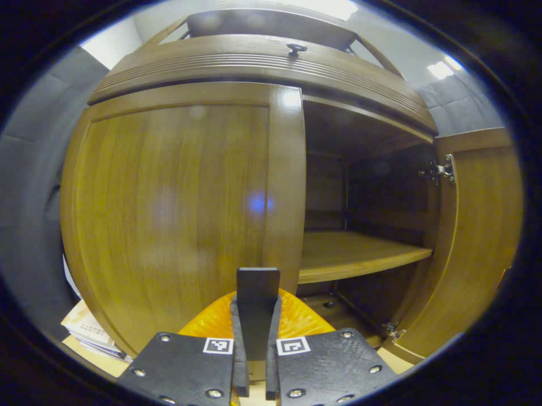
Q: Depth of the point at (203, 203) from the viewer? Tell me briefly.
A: The camera is 5.9in from the point at (203, 203).
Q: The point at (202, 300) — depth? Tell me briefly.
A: About 5.8in.
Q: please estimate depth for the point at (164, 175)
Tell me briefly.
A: Depth: 5.6in.
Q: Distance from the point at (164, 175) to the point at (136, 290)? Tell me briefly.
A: Roughly 5.8in.
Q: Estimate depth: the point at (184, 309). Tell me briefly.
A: I'd estimate 5.7in.
